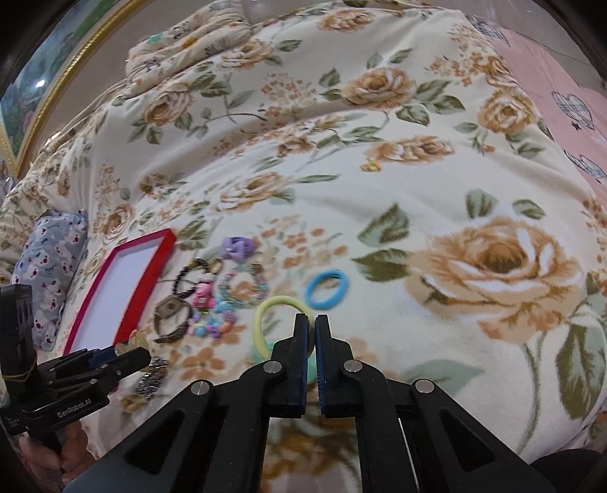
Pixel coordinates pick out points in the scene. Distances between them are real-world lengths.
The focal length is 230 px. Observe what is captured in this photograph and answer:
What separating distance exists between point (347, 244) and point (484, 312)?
0.474ft

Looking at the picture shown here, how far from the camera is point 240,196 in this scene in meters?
0.385

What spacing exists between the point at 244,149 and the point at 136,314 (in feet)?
1.481

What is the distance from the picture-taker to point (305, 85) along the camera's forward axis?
467mm

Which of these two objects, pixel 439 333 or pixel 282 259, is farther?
pixel 282 259

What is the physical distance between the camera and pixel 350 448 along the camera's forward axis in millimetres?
106

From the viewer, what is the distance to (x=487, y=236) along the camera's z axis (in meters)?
0.175

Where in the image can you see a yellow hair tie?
(266, 315)

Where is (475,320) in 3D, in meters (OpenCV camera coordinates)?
(0.118, 0.042, 0.129)

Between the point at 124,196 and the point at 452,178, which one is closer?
the point at 452,178

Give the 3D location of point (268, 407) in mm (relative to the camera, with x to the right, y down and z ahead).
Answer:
(-13, 48, 65)

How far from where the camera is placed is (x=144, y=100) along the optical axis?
0.437 meters

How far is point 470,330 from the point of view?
127 millimetres

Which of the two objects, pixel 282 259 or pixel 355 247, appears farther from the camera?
pixel 282 259

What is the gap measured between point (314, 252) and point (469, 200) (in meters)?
0.183

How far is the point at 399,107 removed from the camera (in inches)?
17.34

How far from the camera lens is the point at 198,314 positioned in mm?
230

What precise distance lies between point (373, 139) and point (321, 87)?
9.35 inches
